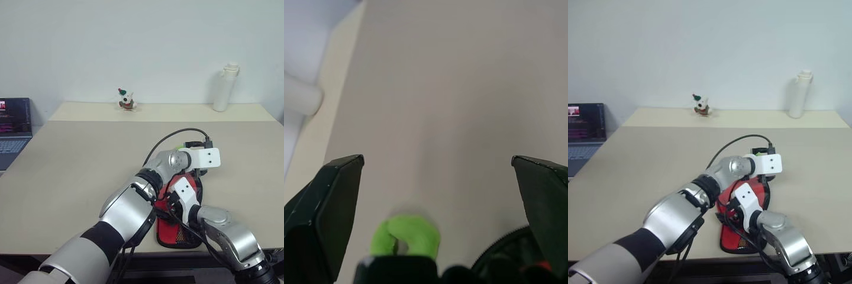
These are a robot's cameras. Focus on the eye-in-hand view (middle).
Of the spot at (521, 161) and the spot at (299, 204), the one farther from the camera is the spot at (521, 161).
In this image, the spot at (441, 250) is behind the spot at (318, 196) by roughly 136mm.
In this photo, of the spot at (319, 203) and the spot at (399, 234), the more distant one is the spot at (399, 234).
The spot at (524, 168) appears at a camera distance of 93mm.
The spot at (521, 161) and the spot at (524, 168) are 3mm apart.
